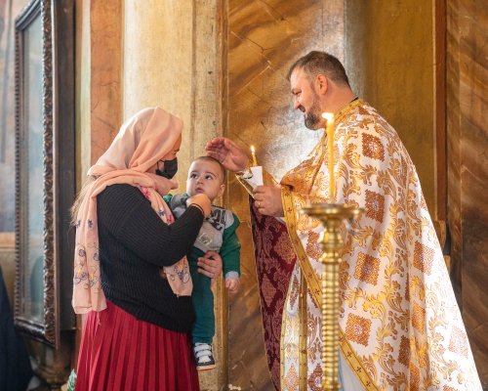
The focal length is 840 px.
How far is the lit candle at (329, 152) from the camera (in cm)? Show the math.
Endpoints: (326, 112), (334, 202)
True size ≈ 20.9 cm
Size in the image = √((334 - 326)² + (202 - 112)²) = 90 px
Distance = focal length × true size / size in the image = 840 × 20.9 / 90 = 195.1 cm
